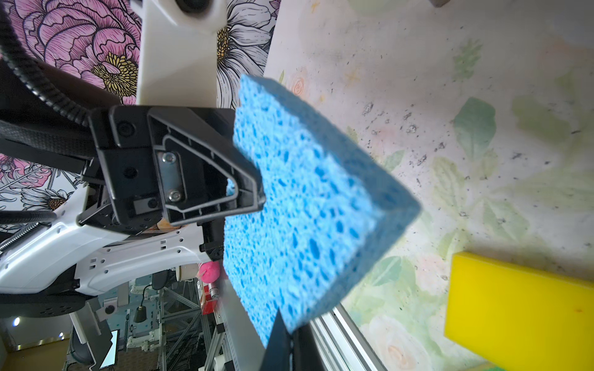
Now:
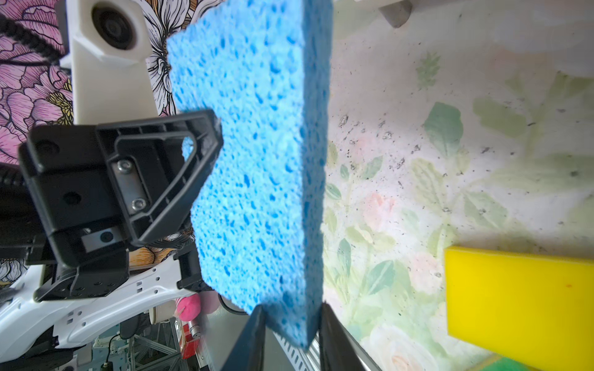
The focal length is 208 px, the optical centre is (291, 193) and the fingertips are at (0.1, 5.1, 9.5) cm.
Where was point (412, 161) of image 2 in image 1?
[434, 159]
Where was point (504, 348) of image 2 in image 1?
[498, 359]
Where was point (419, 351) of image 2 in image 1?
[415, 346]
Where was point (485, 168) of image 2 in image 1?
[513, 175]
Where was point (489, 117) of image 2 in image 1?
[528, 120]
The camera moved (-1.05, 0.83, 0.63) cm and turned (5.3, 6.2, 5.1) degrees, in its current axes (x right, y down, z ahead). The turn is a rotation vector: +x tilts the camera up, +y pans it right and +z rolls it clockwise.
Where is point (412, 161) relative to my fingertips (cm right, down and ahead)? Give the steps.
Match in image 1: (434, 159)
Lens distortion: small
With the camera's turn undone = (434, 159) rotated by (-5.3, -6.2, -5.1) degrees = (399, 169)
Parallax in x = 399 - 412 = -13 px
Pixels from centre = 399 - 291 = 108 px
Depth = (focal length * move right - pixels from centre * move ahead) / parallax = (208 * (-1.05) - 108 * 0.63) / (-13) = (-218.4 - 68.04) / (-13) = -286.44 / (-13) = 22.0 cm
Right of the camera ~ 12.8 cm
Down from the camera ~ -3.2 cm
Offset = (right, down, depth) - fingertips = (12.8, -3.2, 22.0) - (0.1, 5.1, 9.5) = (12.7, -8.3, 12.5) cm
Would closing now pinch that exact spot? no
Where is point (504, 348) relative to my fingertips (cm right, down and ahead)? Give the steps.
Match in image 1: (498, 359)
Lens distortion: small, but non-square pixels can throw off triangulation
Depth ~ 15.3 cm
Right of the camera ~ 15.8 cm
Down from the camera ~ 10.6 cm
Offset = (right, down, depth) - fingertips = (15.8, 10.6, 15.3) - (0.1, 5.1, 9.5) = (15.7, 5.5, 5.8) cm
Would closing now pinch that exact spot? no
